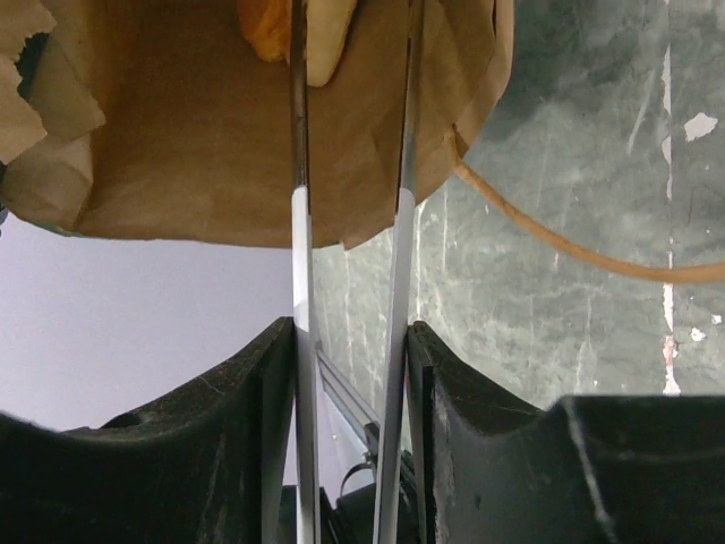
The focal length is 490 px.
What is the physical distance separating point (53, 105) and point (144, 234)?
0.06 metres

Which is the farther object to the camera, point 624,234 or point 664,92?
point 624,234

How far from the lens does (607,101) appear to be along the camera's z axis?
0.15 m

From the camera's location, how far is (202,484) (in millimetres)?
65

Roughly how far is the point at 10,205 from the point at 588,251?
21.2 centimetres

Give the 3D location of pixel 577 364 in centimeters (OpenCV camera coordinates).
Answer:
(8.7, 3.7, 19.6)

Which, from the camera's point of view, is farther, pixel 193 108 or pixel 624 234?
pixel 193 108

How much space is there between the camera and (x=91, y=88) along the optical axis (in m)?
0.20

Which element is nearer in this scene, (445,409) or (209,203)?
(445,409)

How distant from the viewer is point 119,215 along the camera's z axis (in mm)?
198

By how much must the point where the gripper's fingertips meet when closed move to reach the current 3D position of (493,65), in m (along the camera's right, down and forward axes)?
(0.043, -0.082, 0.002)

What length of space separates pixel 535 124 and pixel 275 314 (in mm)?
513

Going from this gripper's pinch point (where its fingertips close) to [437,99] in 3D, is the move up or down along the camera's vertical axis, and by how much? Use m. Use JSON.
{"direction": "up", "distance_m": 0.077}

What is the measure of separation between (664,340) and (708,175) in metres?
0.06

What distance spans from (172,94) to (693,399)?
0.825 feet

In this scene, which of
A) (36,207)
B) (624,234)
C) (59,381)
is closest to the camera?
(624,234)

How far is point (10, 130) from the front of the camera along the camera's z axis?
6.31 inches

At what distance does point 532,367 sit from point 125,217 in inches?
7.39

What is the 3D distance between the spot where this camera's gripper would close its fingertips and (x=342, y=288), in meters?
0.34

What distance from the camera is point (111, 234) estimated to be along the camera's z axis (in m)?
0.20

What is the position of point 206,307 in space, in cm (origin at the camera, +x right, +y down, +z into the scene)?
(-19.3, 4.4, 61.5)

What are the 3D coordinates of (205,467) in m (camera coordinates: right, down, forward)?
(-0.021, 0.026, 0.066)

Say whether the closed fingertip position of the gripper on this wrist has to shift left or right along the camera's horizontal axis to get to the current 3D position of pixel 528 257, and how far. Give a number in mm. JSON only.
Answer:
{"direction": "right", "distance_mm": 73}

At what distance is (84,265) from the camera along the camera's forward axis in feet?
1.82

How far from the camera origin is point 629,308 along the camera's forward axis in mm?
164

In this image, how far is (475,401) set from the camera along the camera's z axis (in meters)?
0.08

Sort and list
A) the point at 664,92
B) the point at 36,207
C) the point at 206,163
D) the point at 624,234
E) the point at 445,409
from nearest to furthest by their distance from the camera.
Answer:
the point at 445,409, the point at 664,92, the point at 624,234, the point at 36,207, the point at 206,163
